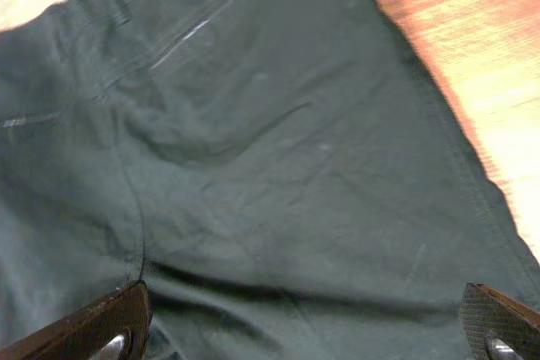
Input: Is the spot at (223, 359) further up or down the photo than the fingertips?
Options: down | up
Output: down
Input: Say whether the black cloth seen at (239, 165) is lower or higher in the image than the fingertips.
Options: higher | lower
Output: higher
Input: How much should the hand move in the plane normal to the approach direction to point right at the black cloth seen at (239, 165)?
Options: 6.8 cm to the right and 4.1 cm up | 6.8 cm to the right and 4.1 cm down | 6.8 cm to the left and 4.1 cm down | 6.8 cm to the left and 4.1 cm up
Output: 6.8 cm to the left and 4.1 cm down
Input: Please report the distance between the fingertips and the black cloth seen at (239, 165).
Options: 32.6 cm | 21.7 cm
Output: 21.7 cm
